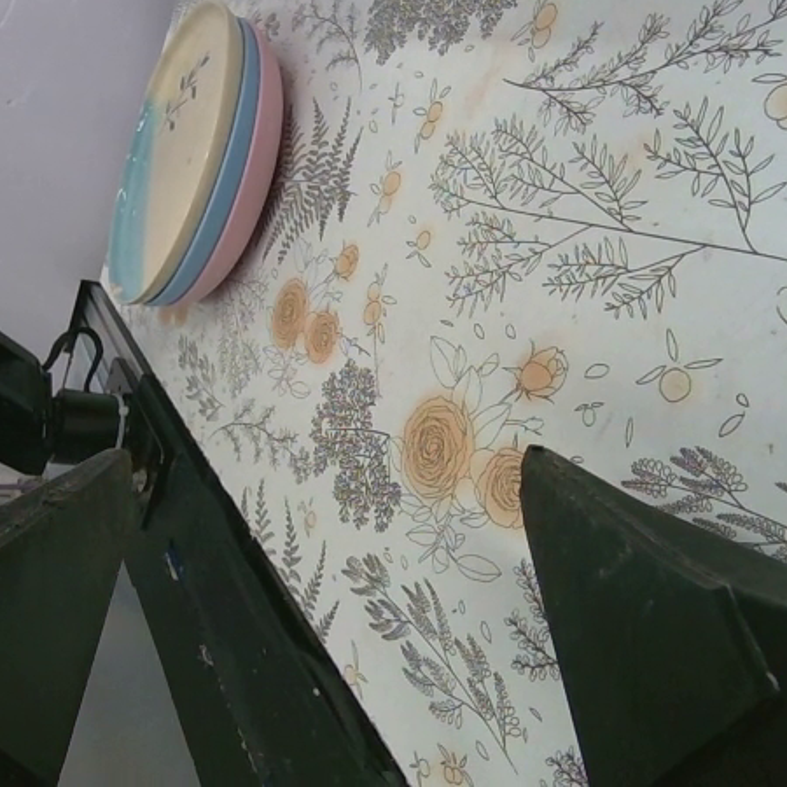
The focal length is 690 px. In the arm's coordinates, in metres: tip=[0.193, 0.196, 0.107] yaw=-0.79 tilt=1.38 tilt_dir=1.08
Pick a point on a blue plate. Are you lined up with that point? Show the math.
Blue plate: at (214, 219)
Going straight down, the gripper lands at: (602, 503)
Offset right in the picture ≈ -0.198 m
Offset up in the picture ≈ 0.185 m
Picture right, in the arm's axes = (cos(yaw), sin(yaw)) = (cos(-0.79), sin(-0.79)) = (0.704, -0.710)
Picture up, in the arm's axes = (-sin(yaw), cos(yaw)) = (0.710, 0.704)
Move = offset right × picture right + offset up × picture up = -0.198 × (0.704, -0.710) + 0.185 × (0.710, 0.704) = (-0.008, 0.271) m
New position = tip + move = (0.193, 0.196) + (-0.008, 0.271) = (0.185, 0.467) m
Distance to move = √((-0.008)² + 0.271²) = 0.271 m
Lined up (within 0.02 m)? 0.271 ≥ 0.02, so no
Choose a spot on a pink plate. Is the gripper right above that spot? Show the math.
Pink plate: at (268, 118)
Going straight down, the gripper lands at: (602, 503)
Offset right in the picture ≈ -0.167 m
Offset up in the picture ≈ 0.241 m
Picture right, in the arm's axes = (cos(yaw), sin(yaw)) = (cos(-0.79), sin(-0.79)) = (0.704, -0.710)
Picture up, in the arm's axes = (-sin(yaw), cos(yaw)) = (0.710, 0.704)
Move = offset right × picture right + offset up × picture up = -0.167 × (0.704, -0.710) + 0.241 × (0.710, 0.704) = (0.054, 0.288) m
New position = tip + move = (0.193, 0.196) + (0.054, 0.288) = (0.247, 0.484) m
Distance to move = √(0.054² + 0.288²) = 0.293 m
Lined up (within 0.02 m)? 0.293 ≥ 0.02, so no
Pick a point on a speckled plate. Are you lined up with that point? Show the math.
Speckled plate: at (175, 158)
Going straight down, the gripper lands at: (602, 503)
Offset right in the picture ≈ -0.249 m
Offset up in the picture ≈ 0.255 m
Picture right, in the arm's axes = (cos(yaw), sin(yaw)) = (cos(-0.79), sin(-0.79)) = (0.704, -0.710)
Picture up, in the arm's axes = (-sin(yaw), cos(yaw)) = (0.710, 0.704)
Move = offset right × picture right + offset up × picture up = -0.249 × (0.704, -0.710) + 0.255 × (0.710, 0.704) = (0.006, 0.356) m
New position = tip + move = (0.193, 0.196) + (0.006, 0.356) = (0.199, 0.552) m
Distance to move = √(0.006² + 0.356²) = 0.356 m
Lined up (within 0.02 m)? 0.356 ≥ 0.02, so no
